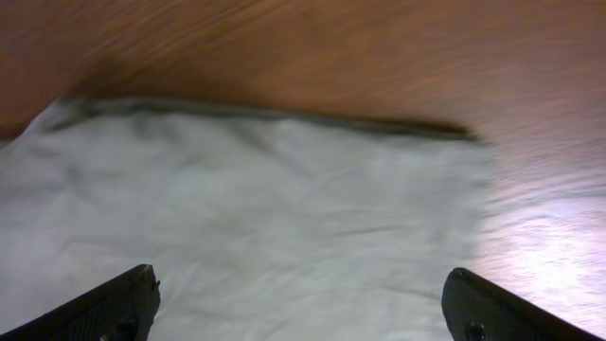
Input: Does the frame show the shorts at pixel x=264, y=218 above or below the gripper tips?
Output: above
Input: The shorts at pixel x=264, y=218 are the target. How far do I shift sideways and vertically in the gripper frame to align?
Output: left by 0.026 m, then down by 0.051 m
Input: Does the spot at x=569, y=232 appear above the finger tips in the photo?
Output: yes
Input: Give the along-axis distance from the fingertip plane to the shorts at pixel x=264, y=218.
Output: 0.112 m
